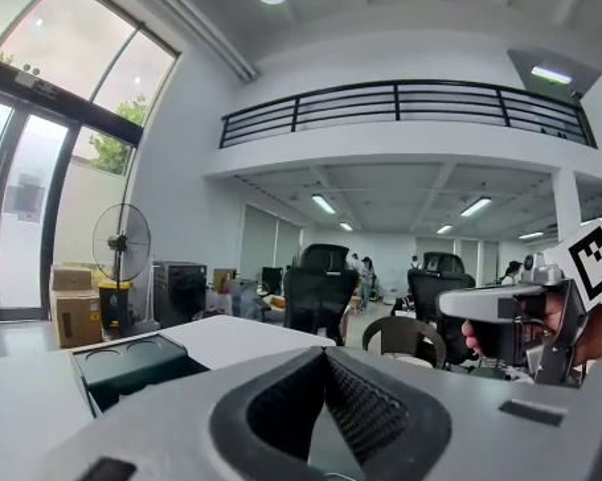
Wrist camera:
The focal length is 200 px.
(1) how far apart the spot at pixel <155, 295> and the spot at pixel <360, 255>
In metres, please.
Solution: 4.79
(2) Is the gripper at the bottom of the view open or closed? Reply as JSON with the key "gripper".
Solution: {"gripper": "closed"}
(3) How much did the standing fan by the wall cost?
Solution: The photo can't show what the fan cost.
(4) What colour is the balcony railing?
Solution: Black
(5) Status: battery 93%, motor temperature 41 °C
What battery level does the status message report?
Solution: The status message reports a battery level of 93%.
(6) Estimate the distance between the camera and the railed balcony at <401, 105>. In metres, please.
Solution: 2.32
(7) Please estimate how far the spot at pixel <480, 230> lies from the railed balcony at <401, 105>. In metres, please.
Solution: 4.14
